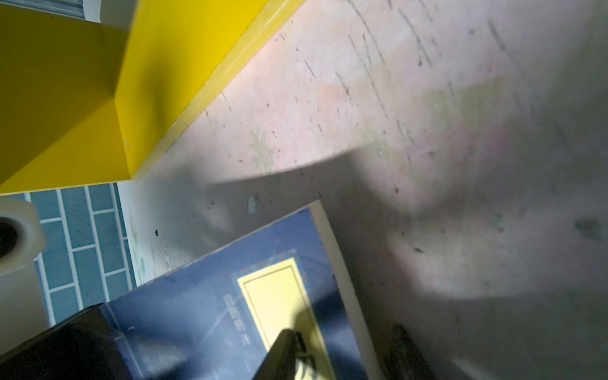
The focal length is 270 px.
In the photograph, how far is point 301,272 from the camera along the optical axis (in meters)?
0.088

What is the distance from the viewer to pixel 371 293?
0.326 ft

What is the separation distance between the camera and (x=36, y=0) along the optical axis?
60.1 centimetres

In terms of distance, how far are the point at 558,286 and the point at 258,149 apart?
129 millimetres

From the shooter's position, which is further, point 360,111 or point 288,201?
point 288,201

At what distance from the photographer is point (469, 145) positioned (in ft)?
0.213

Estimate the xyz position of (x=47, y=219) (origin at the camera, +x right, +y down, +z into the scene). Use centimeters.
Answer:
(-48.8, 5.1, 59.5)

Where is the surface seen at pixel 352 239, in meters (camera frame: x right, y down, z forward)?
(0.019, 0.018, 0.102)

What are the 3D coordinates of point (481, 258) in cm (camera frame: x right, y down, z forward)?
(4.7, 1.7, 6.6)

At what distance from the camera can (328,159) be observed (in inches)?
4.19

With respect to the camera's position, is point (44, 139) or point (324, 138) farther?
point (44, 139)

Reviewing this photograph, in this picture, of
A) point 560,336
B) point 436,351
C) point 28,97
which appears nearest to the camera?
point 560,336

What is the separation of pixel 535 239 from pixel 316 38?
92mm

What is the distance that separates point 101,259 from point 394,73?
740 mm

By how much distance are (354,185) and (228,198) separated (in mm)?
111

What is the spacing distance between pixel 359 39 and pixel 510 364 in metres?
0.097

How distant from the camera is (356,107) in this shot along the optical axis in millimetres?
92

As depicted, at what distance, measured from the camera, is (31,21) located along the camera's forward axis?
0.349 meters

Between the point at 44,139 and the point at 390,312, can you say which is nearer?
the point at 390,312

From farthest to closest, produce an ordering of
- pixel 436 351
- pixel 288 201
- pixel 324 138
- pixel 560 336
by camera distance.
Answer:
pixel 288 201 > pixel 324 138 > pixel 436 351 > pixel 560 336

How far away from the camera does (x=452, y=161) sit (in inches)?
2.71

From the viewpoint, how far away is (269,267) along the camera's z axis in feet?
0.317

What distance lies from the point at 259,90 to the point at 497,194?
11.3cm
